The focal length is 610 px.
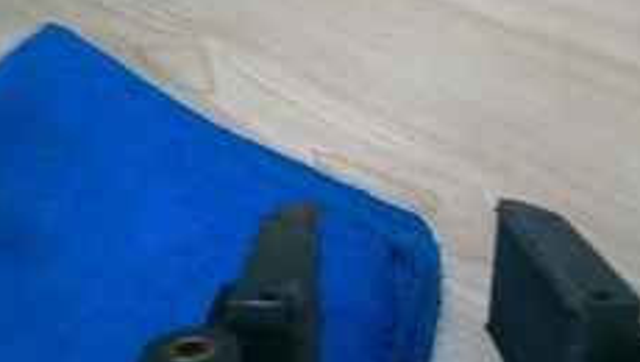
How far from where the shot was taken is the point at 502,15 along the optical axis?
177 mm

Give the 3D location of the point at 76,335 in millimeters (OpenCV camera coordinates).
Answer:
(-52, 33, 130)

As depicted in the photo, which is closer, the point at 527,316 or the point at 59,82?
the point at 527,316

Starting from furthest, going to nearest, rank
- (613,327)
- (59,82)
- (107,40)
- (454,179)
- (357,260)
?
(107,40) > (59,82) > (454,179) > (357,260) > (613,327)

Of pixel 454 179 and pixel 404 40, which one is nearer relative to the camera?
pixel 454 179

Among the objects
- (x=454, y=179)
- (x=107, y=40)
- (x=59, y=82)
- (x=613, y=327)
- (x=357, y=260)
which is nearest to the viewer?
(x=613, y=327)

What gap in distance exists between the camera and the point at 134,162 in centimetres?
16.1

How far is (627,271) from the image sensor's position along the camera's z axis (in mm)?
134

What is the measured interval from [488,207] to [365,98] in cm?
4.7

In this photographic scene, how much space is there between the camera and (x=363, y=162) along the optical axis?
15.9 centimetres

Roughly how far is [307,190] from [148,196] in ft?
0.13

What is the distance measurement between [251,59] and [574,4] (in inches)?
3.80

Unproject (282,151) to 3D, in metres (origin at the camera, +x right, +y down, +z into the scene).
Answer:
(-0.010, -0.008, 0.164)

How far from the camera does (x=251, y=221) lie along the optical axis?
0.473 ft

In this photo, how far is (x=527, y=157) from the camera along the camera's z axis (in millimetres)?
152

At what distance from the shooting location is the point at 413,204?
150mm

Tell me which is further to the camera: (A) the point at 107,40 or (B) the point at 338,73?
(A) the point at 107,40

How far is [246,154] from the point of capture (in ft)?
0.52

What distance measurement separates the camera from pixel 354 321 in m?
0.12

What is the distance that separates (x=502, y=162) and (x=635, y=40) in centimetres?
5.6

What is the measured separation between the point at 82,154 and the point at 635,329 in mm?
141

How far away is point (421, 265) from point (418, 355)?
0.060 feet

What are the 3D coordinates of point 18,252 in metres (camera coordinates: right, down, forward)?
(-0.073, 0.017, 0.150)
